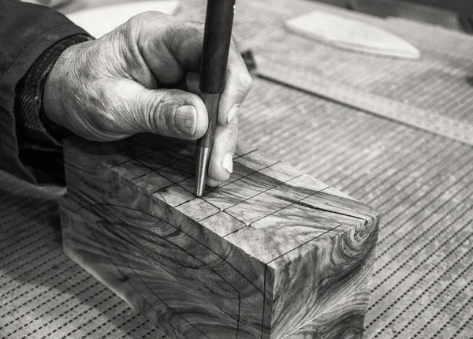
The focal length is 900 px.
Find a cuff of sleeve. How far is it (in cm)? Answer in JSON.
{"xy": [32, 102], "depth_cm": 54.4}
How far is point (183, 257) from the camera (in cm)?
47.9
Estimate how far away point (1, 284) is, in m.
0.529
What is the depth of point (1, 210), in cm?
59.5
